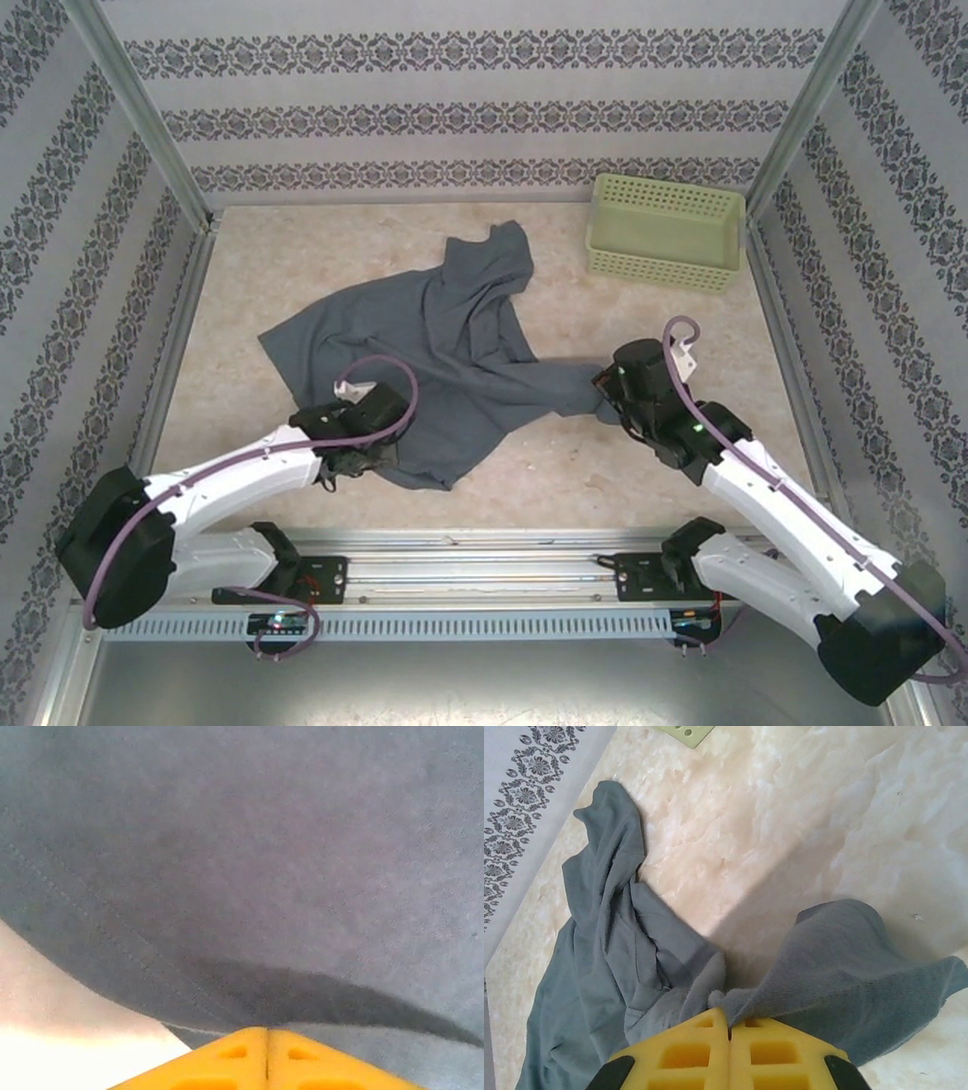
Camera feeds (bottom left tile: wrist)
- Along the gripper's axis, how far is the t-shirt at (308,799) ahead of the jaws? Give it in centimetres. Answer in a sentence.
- The approach-axis offset between the TCP and the t-shirt at (308,799) is 5.8 cm.
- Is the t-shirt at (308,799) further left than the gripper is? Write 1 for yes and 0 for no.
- 0
